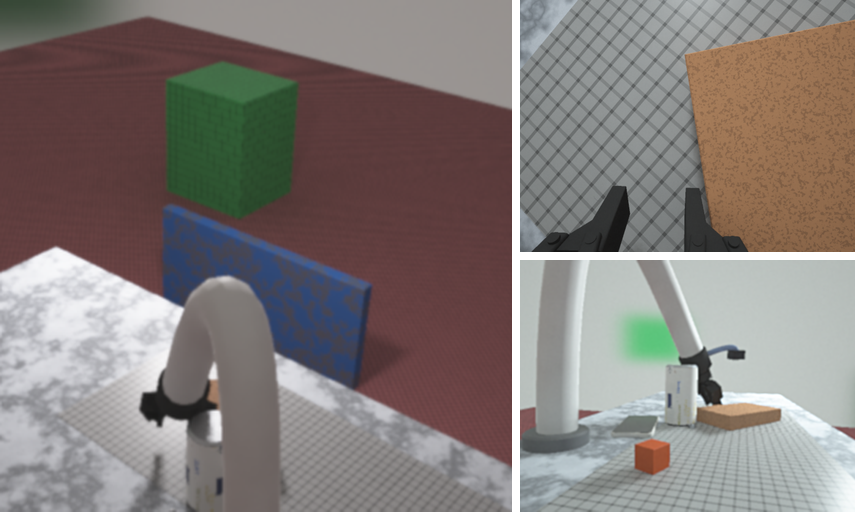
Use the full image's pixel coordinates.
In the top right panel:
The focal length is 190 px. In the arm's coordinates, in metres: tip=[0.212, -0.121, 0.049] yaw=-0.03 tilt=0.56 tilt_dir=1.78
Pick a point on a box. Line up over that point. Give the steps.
Box: at (780, 138)
Going straight down, the gripper lands at: (665, 191)
Error right in the picture ≈ 0.068 m
Error up in the picture ≈ 0.040 m
Picture right, in the arm's axes = (cos(yaw), sin(yaw)) = (cos(-0.03), sin(-0.03)) = (1.000, -0.030)
Picture up, in the arm's axes = (-sin(yaw), cos(yaw)) = (0.030, 1.000)
Move = error right × picture right + error up × picture up = 0.068 × (1.000, -0.030) + 0.040 × (0.030, 1.000) = (0.069, 0.038) m
Target = tip + move = (0.212, -0.121) + (0.069, 0.038) = (0.281, -0.083) m
Distance to move = √(0.069² + 0.038²) = 0.079 m
Lined up before the move (within 0.02 m)? 0.079 ≥ 0.02, so no
